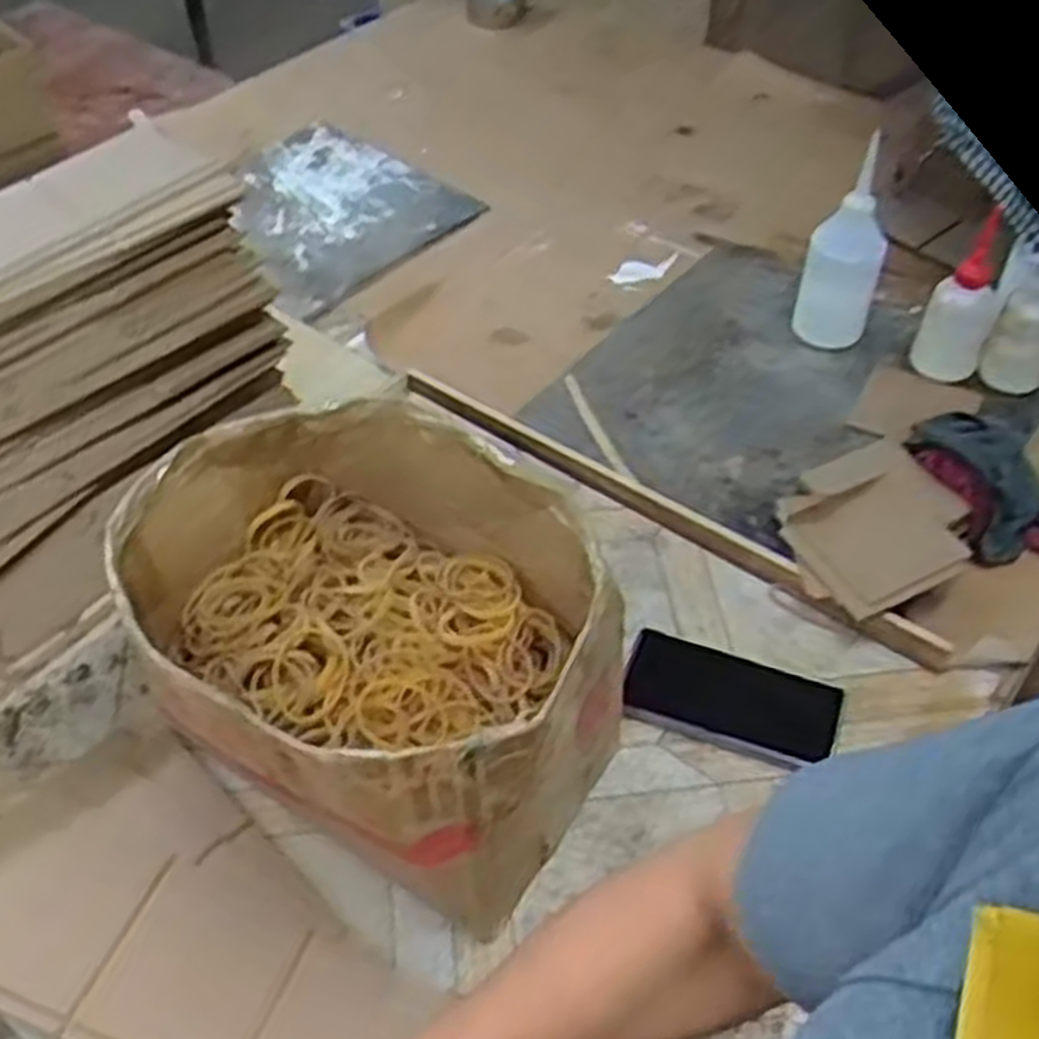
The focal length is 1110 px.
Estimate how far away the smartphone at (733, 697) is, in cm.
83.9
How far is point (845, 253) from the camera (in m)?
1.04
